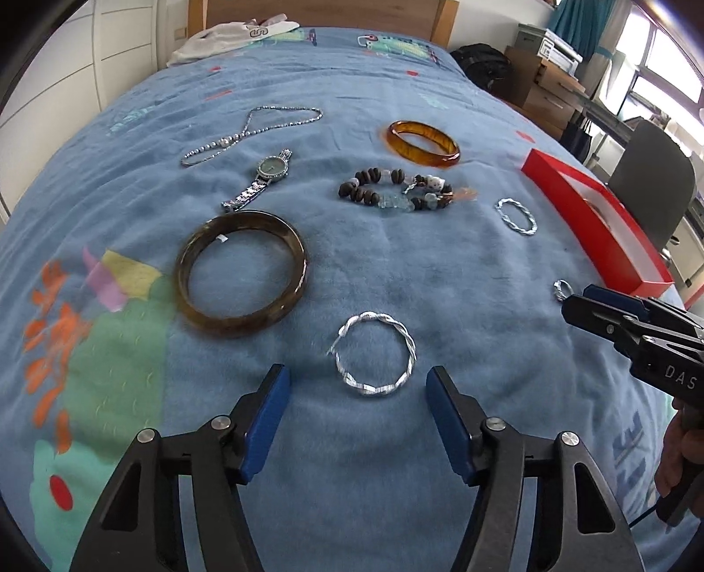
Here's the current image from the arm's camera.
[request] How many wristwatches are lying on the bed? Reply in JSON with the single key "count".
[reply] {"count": 1}
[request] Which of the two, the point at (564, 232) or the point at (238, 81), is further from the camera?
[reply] point at (238, 81)
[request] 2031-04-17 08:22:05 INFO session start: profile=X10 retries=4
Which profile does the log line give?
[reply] X10
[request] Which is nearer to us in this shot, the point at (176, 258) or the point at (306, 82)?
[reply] point at (176, 258)
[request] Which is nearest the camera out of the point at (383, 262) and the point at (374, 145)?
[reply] point at (383, 262)
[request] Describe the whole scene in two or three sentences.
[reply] Several pieces of jewellery, including bangles, a beaded bracelet and a watch, are spread out on a blue patterned bed cover beside an open red box. Gripper jaws reach in from the bottom, and a hand holds another dark gripper at the right. Furniture and a bright window are visible in the background.
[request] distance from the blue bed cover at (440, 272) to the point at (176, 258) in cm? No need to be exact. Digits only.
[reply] 15
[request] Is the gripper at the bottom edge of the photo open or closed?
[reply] It is open.
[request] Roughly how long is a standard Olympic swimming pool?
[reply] A standard Olympic swimming pool is 50 metres long.
